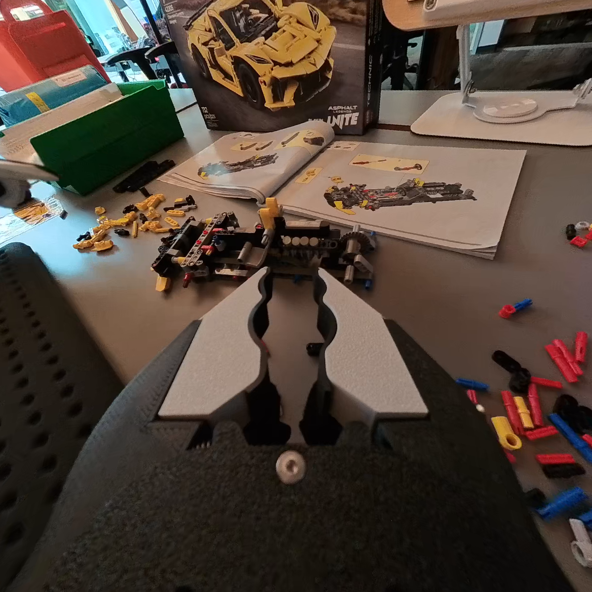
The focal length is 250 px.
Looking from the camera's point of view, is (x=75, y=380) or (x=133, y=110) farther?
(x=133, y=110)

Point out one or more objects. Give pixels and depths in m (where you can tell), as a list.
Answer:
- open instruction booklet [400,192]: 0.294 m
- half-built black-and-grey lego chassis [262,246]

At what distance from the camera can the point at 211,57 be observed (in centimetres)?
45.1

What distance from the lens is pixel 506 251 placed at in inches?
8.49

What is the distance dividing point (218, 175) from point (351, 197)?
24.1 cm

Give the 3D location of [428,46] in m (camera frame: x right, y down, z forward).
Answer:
(0.773, -1.456, 1.449)

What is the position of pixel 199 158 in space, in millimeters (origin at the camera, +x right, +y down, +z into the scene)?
(-188, -266, 480)

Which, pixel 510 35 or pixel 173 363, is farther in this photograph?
pixel 510 35

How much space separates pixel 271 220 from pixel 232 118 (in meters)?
0.446

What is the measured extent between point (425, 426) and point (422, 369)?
0.73 inches

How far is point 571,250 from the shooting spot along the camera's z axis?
0.669 feet

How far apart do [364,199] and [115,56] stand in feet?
5.534

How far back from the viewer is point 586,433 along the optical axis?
13.3cm

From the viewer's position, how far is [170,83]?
3030mm

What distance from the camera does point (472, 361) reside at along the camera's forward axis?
0.548 feet

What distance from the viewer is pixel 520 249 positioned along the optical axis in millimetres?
214

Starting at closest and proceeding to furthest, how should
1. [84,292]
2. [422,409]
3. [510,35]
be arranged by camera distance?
[422,409] → [84,292] → [510,35]

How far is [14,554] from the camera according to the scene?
5.16 inches
